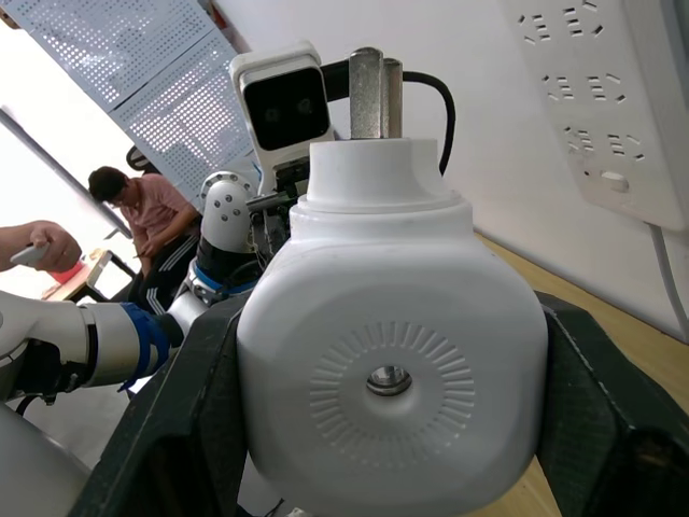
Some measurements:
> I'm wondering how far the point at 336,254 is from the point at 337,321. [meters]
0.011 m.
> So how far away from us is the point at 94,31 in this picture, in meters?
1.206 m.
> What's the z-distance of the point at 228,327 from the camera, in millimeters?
78 mm.
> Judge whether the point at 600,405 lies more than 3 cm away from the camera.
Yes.
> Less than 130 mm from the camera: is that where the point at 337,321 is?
Yes.
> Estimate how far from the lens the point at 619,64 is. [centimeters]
21.7 cm.
